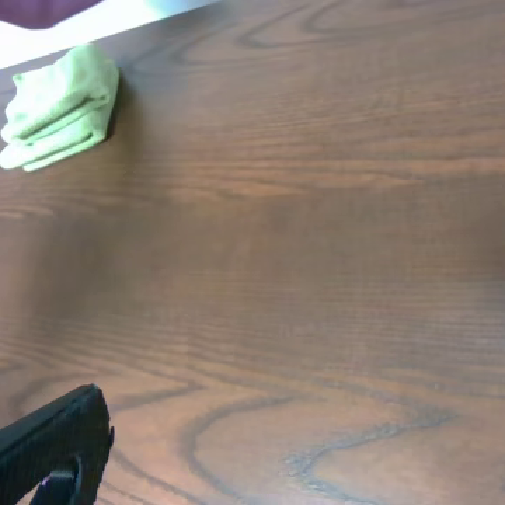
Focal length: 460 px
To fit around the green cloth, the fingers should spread 0.17 metres.
